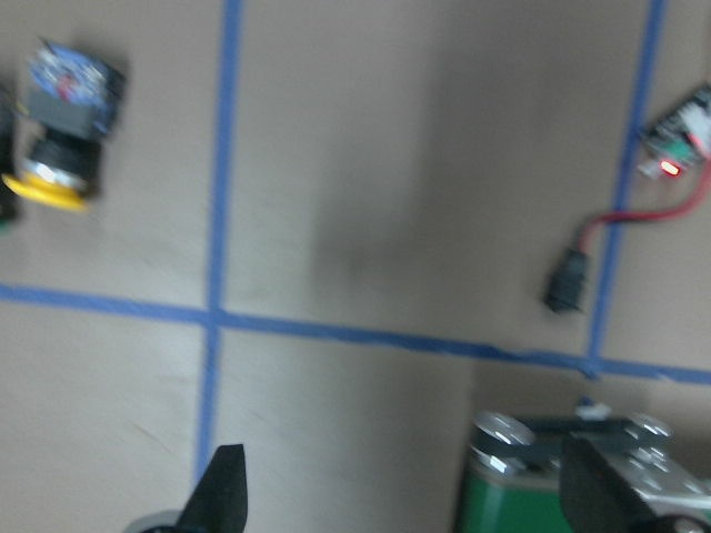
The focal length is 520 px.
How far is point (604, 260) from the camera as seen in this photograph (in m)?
0.322

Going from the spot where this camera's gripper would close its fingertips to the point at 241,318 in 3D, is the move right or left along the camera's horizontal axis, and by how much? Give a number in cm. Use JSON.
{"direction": "left", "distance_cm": 8.4}

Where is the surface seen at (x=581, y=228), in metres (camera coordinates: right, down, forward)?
(0.138, -0.025, 0.318)

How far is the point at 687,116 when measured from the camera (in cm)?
30.2

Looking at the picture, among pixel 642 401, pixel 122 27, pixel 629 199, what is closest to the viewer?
pixel 122 27

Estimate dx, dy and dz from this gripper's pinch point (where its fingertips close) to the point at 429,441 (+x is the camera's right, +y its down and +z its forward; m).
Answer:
(0.033, 0.054, 0.173)

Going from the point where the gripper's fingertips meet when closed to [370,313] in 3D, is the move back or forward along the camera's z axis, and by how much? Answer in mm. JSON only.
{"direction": "forward", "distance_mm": 158}

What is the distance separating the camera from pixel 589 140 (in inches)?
12.20

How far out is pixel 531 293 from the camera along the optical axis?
32.2cm

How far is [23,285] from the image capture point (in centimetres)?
30.3

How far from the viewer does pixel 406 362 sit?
32.4cm

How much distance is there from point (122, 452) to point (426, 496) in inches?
7.72

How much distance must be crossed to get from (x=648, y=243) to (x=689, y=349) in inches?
3.06

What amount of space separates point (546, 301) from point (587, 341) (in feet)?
0.135

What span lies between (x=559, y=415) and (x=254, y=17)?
0.307m

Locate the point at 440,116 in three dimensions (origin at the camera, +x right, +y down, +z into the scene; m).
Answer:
(0.048, -0.090, 0.302)

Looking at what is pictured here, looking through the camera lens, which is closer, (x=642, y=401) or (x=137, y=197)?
(x=137, y=197)

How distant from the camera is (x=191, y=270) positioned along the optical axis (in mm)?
308

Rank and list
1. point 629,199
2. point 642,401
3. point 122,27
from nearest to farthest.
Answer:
point 122,27, point 629,199, point 642,401

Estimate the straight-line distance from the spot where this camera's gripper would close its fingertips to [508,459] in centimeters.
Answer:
12.5

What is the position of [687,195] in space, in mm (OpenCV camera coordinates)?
(204, -45, 319)

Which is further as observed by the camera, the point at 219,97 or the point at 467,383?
the point at 467,383

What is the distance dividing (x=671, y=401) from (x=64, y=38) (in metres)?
0.433

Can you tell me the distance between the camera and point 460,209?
312 millimetres

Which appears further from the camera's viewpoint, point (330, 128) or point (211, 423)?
point (211, 423)

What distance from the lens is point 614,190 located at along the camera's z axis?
1.035 feet

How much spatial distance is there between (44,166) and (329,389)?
204mm
